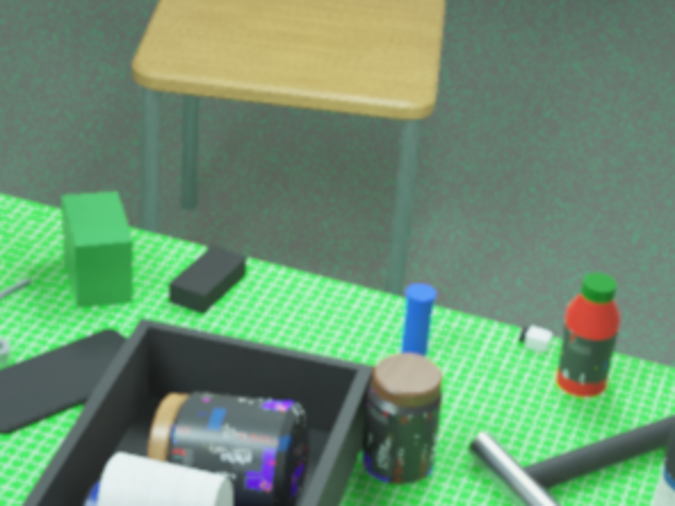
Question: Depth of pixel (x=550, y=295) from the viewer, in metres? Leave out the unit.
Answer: 2.87

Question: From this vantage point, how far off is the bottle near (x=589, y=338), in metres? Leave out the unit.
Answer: 1.46

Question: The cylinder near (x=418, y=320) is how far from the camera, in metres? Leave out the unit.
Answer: 1.50

